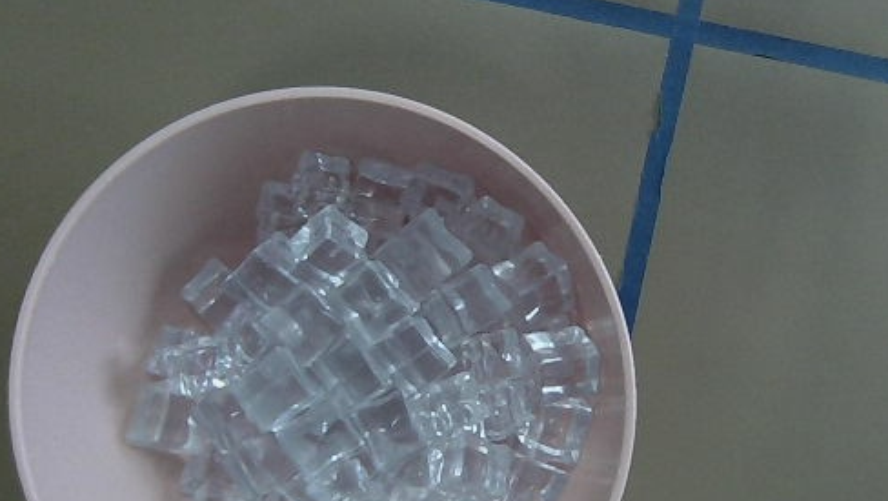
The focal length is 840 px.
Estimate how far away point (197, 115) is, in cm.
26.8
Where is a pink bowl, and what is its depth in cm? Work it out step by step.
Location: (171, 206)
Opposite edges: (10, 399), (634, 399)
Span in the image = 634 − 10 = 624 px
True span ≈ 20.1 cm
Distance from the camera = focal length × true span ÷ span in the image = 840 × 20.1 ÷ 624 = 27.1 cm
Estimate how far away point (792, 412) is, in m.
0.365
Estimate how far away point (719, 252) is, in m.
0.363
